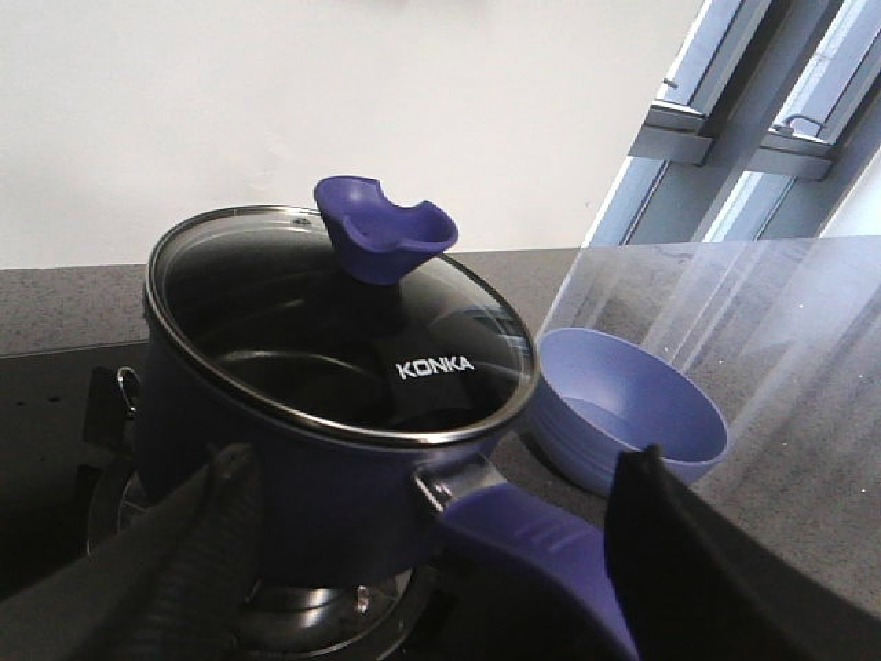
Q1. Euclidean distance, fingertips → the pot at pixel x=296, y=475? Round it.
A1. About 5 inches

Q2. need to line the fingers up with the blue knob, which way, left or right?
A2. Left

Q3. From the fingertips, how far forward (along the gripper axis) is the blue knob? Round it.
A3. About 7 inches

